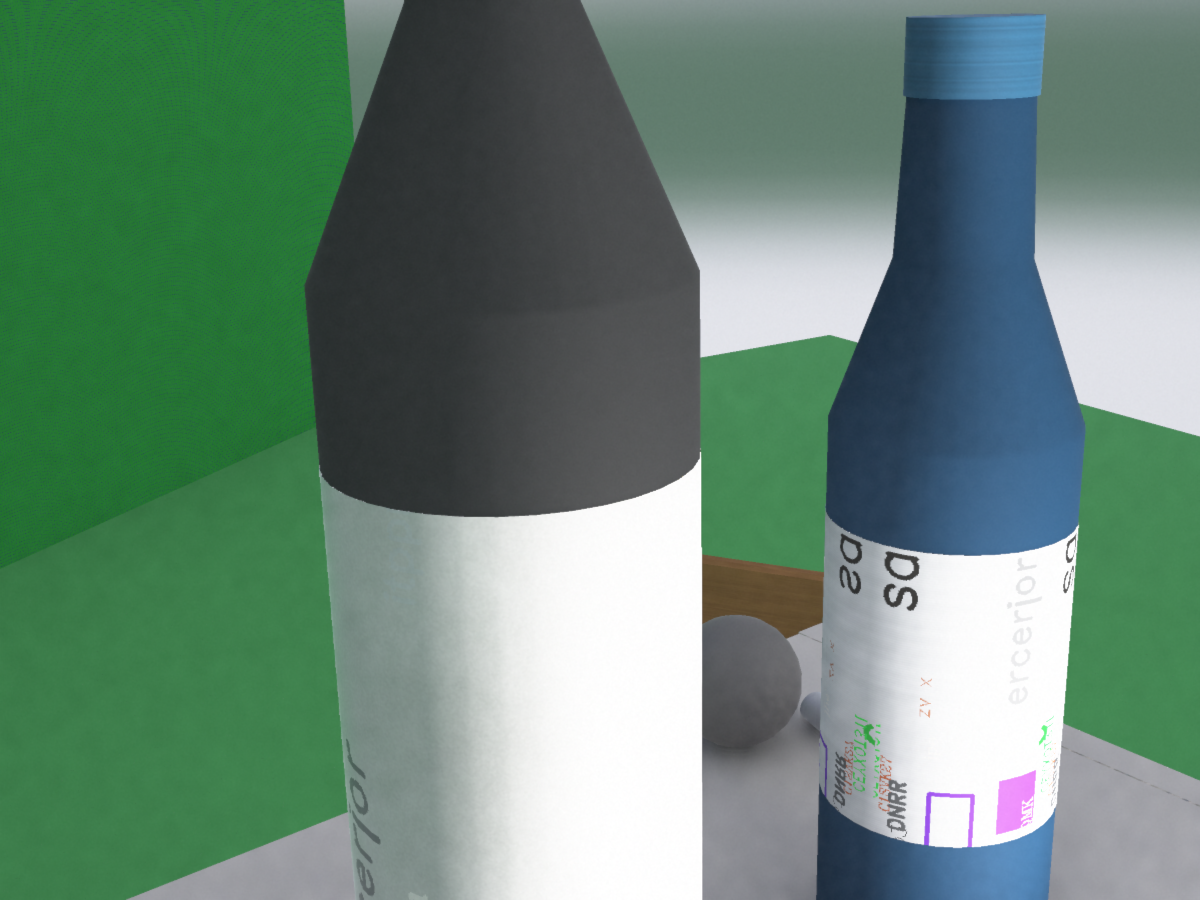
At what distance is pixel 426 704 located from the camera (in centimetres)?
27.3

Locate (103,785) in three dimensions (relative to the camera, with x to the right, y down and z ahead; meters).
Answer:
(-1.020, 0.689, 3.012)

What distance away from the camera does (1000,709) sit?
13.46 inches

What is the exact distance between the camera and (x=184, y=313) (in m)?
4.770

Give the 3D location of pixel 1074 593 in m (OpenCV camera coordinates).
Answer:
(1.244, 0.376, 3.842)

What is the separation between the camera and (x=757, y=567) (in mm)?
1815

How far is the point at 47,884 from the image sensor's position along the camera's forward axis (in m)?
2.678

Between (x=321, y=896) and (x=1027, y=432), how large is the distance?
0.230 meters

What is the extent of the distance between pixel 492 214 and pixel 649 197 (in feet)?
0.107

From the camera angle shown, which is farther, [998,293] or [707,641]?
[707,641]

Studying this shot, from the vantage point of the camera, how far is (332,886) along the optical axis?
41.1 cm

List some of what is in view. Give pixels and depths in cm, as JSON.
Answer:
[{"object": "ball", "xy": [746, 681], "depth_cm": 45.9}]

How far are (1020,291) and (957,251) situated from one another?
17 millimetres

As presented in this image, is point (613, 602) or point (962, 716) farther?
point (962, 716)

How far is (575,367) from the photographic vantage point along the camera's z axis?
9.96 inches

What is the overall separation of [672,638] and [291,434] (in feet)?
17.083

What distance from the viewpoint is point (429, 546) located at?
262mm
